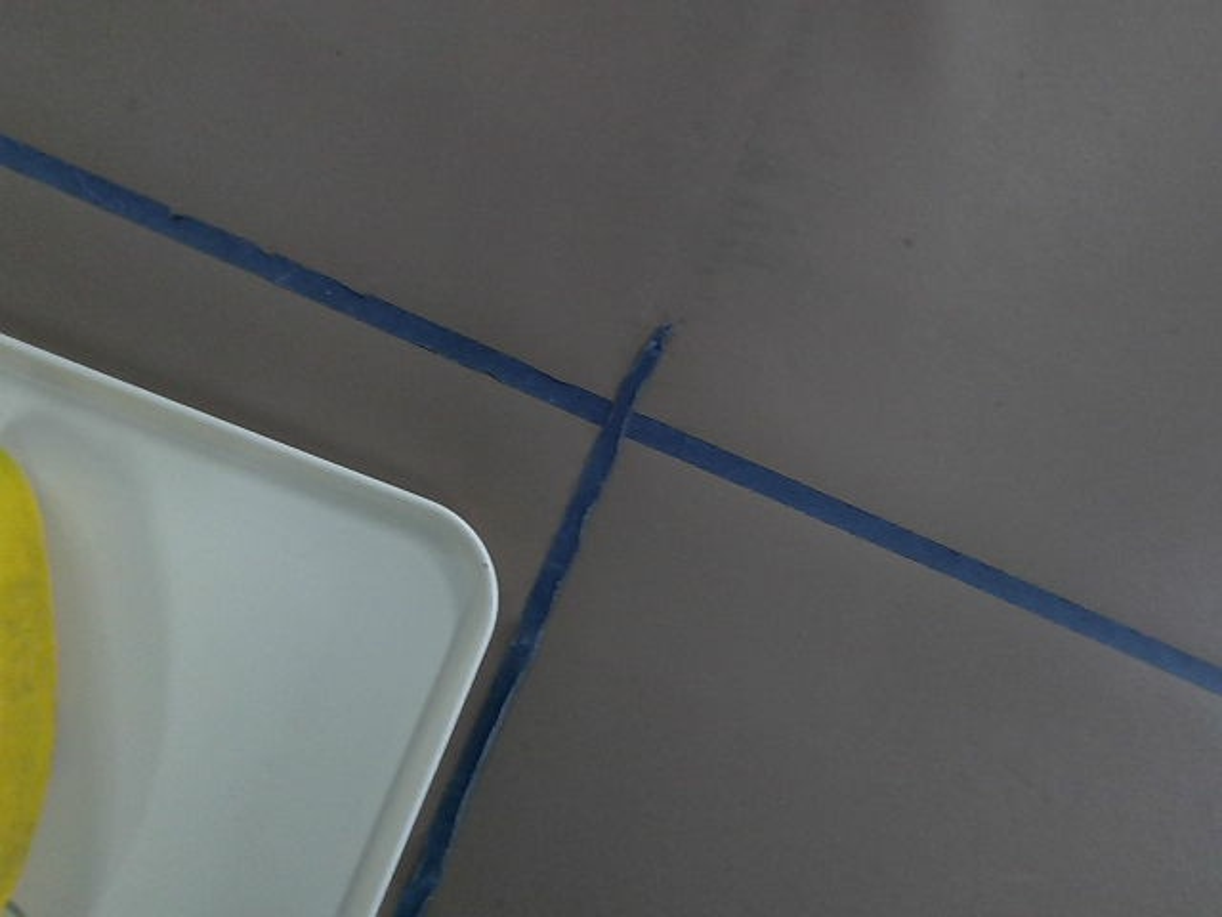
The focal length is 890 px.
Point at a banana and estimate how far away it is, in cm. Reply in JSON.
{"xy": [27, 619], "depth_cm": 26.7}
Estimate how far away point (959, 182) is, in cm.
35.4
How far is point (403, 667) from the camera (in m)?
0.291
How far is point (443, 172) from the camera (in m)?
0.318
